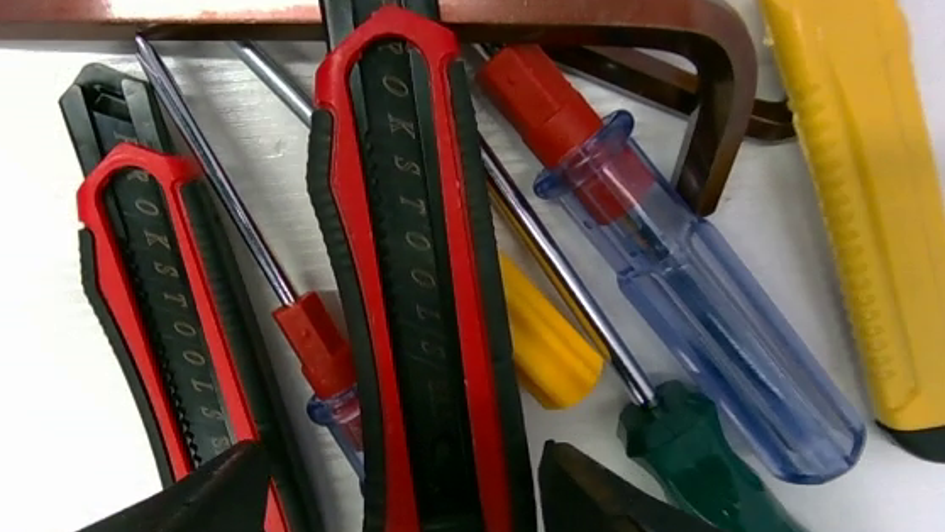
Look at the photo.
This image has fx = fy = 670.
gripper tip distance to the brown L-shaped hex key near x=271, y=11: 9.4 centimeters
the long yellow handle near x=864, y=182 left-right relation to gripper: right
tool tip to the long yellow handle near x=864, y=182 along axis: 3.4 centimeters
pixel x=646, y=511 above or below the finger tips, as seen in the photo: below
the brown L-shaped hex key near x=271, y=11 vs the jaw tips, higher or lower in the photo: higher
